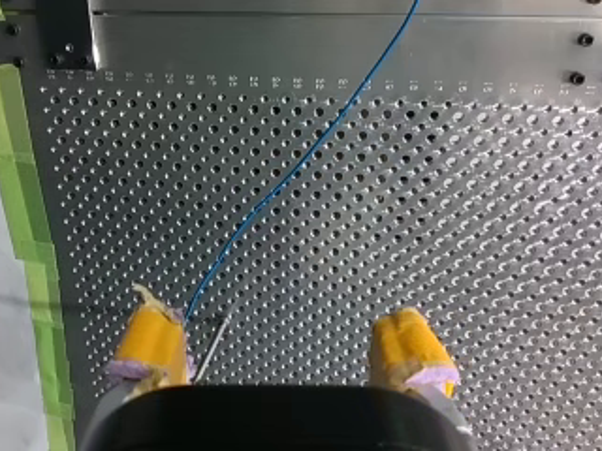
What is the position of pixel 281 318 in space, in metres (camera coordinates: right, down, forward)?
(-0.022, 0.102, 0.613)

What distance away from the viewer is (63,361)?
27.14 inches

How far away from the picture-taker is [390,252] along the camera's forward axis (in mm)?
561

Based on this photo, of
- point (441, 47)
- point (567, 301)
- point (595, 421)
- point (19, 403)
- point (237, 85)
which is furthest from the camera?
point (19, 403)

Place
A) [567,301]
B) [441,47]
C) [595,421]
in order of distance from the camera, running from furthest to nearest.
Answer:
[595,421] > [567,301] > [441,47]

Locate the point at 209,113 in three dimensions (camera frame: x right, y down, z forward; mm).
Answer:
(-86, -105, 531)

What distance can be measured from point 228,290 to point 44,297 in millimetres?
228

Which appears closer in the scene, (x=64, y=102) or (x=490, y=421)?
(x=64, y=102)

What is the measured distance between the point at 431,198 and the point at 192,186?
232 millimetres

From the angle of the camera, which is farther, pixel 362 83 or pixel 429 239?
pixel 429 239

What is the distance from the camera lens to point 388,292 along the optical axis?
0.580 m

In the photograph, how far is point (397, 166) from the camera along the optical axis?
52.5 cm

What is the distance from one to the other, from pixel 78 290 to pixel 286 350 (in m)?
0.250

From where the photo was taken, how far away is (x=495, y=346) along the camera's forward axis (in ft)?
1.924

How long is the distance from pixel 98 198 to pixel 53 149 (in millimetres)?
65

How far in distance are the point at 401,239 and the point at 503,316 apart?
129 millimetres

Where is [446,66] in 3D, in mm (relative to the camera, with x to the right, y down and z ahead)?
(121, -132, 484)

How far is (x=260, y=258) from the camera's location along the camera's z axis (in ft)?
1.921

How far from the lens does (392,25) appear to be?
0.477 metres

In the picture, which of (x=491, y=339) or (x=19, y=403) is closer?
(x=491, y=339)

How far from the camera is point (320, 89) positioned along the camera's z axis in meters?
0.507

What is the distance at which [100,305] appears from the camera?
64.3 centimetres

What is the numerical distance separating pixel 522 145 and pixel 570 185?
0.185 ft
